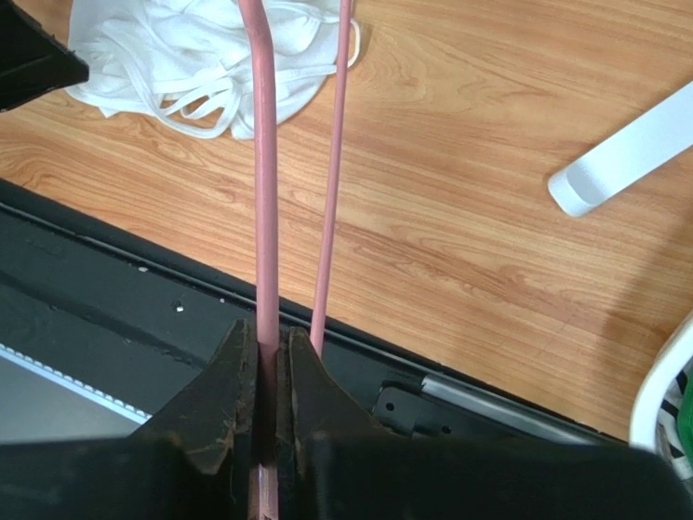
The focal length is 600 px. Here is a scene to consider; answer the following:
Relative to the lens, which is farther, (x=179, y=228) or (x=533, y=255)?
(x=179, y=228)

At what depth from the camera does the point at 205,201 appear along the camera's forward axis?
446 mm

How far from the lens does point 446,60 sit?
393mm

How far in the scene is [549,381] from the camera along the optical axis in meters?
0.408

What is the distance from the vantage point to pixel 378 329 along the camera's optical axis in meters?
0.430

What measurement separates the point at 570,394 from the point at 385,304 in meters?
0.131

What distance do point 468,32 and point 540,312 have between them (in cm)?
18.4

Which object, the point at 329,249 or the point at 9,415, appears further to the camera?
the point at 9,415

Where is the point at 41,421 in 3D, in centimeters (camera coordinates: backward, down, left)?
(-51.1, 14.6, 27.5)

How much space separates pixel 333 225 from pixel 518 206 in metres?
0.121

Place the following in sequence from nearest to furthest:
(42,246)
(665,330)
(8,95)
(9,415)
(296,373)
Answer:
(296,373) < (8,95) < (665,330) < (42,246) < (9,415)

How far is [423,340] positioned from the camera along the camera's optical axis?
0.423 m

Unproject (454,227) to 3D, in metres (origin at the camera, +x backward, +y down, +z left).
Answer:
(-0.407, -0.022, -0.070)

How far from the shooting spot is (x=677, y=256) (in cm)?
38.0

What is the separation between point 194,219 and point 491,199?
0.215 m

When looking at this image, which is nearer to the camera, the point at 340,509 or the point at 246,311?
the point at 340,509

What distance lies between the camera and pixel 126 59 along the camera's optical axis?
1.375ft

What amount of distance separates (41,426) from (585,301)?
0.456m

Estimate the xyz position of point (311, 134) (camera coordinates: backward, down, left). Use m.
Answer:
(-0.420, -0.088, 0.026)

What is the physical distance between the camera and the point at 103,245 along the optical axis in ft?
1.562

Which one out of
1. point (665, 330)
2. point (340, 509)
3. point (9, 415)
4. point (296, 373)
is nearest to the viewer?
point (340, 509)

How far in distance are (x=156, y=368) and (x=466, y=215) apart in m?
0.269

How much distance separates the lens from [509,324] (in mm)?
409
